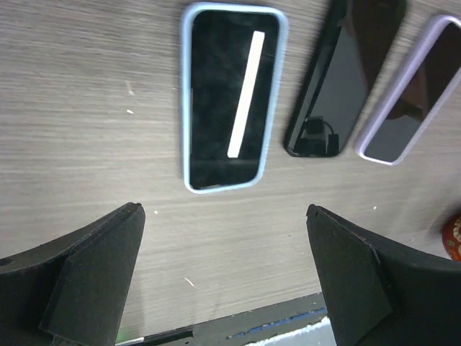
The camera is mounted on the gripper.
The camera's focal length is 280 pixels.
How far is it, along the gripper's heading, from the fingertips to the phone at <361, 28>?
A: 520 mm B: 85 mm C: 284 mm D: 155 mm
D

You're trying to reach the phone at <361, 28>. Move left or right?
A: left B: right
B

